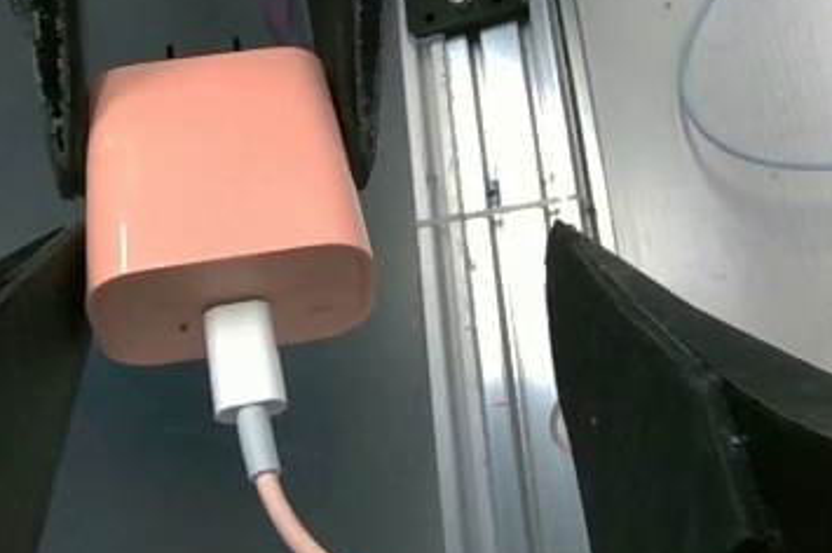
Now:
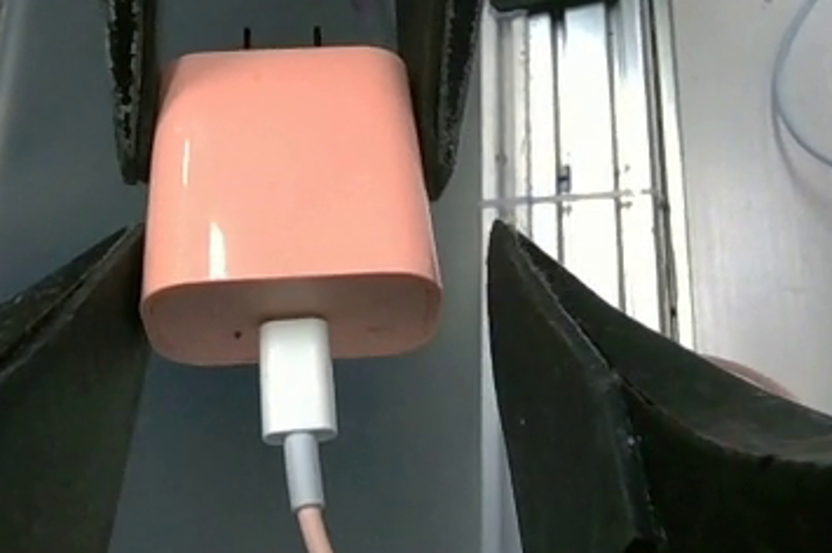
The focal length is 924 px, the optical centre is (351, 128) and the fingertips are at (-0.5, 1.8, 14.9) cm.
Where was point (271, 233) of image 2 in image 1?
[208, 220]
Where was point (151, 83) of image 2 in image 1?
[80, 96]
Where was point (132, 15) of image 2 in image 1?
[56, 31]
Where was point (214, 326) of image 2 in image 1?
[159, 320]
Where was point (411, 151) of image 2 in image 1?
[334, 137]
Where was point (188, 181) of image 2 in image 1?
[124, 179]
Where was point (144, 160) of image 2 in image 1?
[78, 169]
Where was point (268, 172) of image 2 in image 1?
[194, 170]
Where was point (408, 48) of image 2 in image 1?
[323, 44]
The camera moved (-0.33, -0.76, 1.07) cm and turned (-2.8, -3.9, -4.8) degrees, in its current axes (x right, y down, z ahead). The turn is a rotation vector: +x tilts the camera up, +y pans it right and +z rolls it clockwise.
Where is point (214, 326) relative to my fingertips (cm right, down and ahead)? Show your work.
In image 1: (159, 320)
Lens distortion: small
Corrected for the turn = (159, 320) rotated by (2.8, 3.9, 4.8) degrees = (212, 258)
Disparity in y = 258 - 326 = -68 px
Pixels from centre = 258 - 128 = 130 px
Depth = (focal length × move down - pixels from centre × move ahead) / disparity = (924 × (-0.76) - 130 × 1.07) / (-68) = (-702.24 - 139.1) / (-68) = -841.34 / (-68) = 12.4 cm
Right of the camera = (x - centre x) × depth / focal length = (214 - 351) × 12.4 / 924 = -1.8 cm
Down from the camera = (y - centre y) × depth / focal length = (326 - 128) × 12.4 / 924 = 2.7 cm
From the fingertips = (right, down, depth) - fingertips = (-1.8, 2.7, 12.4) - (-0.5, 1.8, 14.9) = (-1.3, 0.9, -2.5) cm
Between the fingers? maybe
